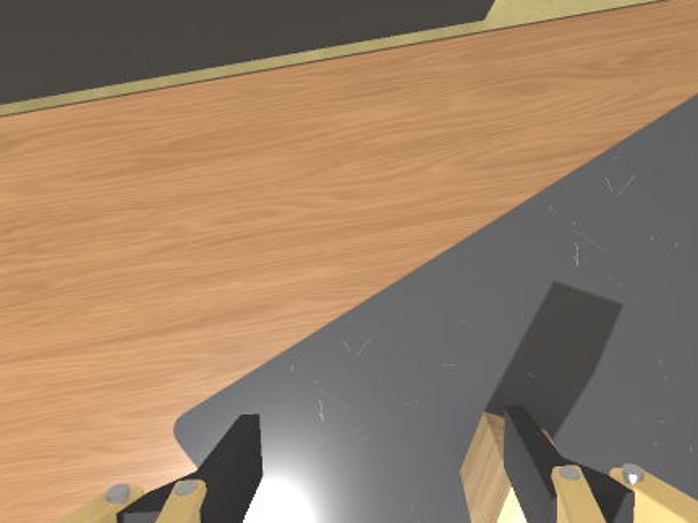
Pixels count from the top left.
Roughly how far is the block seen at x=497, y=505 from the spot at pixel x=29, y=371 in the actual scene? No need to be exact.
33cm
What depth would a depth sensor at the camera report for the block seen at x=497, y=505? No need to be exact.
25cm
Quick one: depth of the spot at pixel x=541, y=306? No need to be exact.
30cm
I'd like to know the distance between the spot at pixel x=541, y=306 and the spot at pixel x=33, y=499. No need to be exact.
41cm
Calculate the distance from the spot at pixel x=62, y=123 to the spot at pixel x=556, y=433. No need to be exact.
41cm
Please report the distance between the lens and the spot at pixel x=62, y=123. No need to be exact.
32cm
